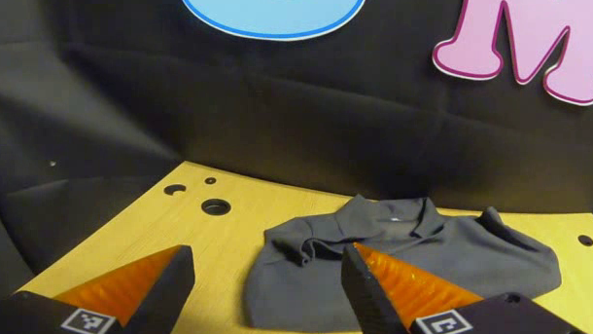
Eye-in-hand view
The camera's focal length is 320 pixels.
Would you say the surface at (x=226, y=263) is behind the surface at (x=70, y=241), depth-wise, from the camera's view? Reply YES or NO. NO
What's the camera depth reading for the surface at (x=361, y=297)? 0.128 m
Work out how far the surface at (x=345, y=75) is from the camera's viewpoint. 0.435 m
